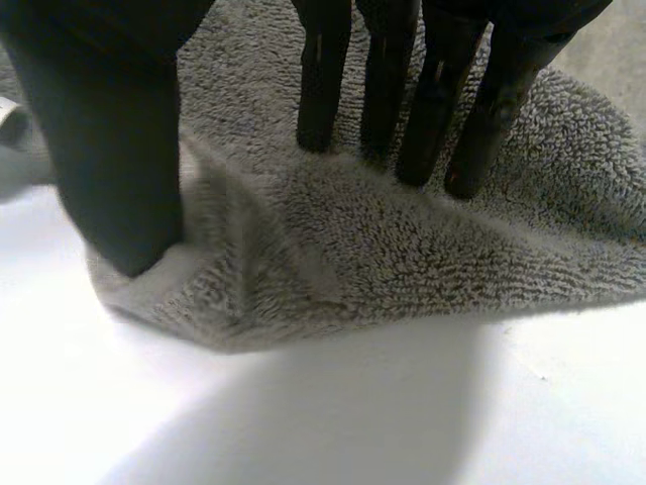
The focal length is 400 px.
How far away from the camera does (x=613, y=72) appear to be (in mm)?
560

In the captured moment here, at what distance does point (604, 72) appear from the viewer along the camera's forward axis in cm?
56.7
